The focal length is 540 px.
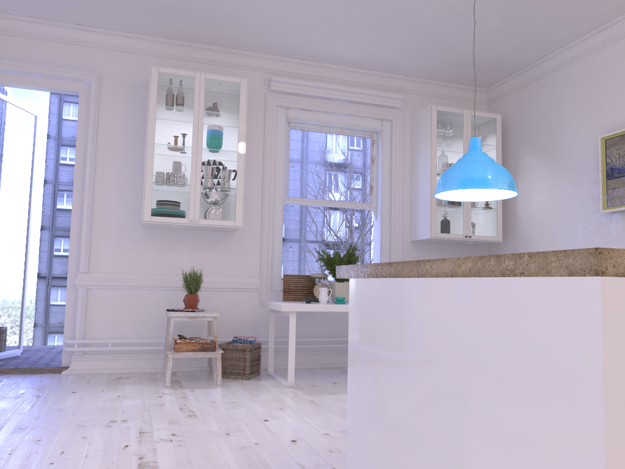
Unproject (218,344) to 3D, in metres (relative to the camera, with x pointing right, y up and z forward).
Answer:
(-0.77, -0.90, 4.42)

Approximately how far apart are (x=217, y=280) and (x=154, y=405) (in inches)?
65.1

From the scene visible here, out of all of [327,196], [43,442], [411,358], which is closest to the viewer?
[411,358]

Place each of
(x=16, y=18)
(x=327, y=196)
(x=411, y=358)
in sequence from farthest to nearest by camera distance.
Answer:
(x=327, y=196) > (x=16, y=18) > (x=411, y=358)

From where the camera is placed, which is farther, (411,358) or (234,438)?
(234,438)

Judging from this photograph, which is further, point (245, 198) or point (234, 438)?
point (245, 198)

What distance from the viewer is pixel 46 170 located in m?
7.59

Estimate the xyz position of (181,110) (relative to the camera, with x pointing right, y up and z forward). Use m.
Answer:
(-1.09, 1.04, 4.51)

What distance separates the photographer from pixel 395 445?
1.44 meters

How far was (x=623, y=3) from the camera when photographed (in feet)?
13.4

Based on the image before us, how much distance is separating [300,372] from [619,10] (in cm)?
388

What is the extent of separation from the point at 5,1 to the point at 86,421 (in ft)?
11.0

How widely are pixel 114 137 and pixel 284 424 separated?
9.83 ft

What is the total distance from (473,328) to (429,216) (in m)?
4.13

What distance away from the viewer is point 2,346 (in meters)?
5.01

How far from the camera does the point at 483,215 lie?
535 cm

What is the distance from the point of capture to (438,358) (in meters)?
1.26

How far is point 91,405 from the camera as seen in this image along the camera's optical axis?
332cm

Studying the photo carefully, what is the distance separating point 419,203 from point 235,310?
2081 millimetres

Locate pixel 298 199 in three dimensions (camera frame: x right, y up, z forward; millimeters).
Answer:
(-135, 340, 5331)

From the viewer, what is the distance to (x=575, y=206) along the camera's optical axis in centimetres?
469

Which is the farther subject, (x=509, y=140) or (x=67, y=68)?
(x=509, y=140)

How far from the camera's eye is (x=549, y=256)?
3.09 ft
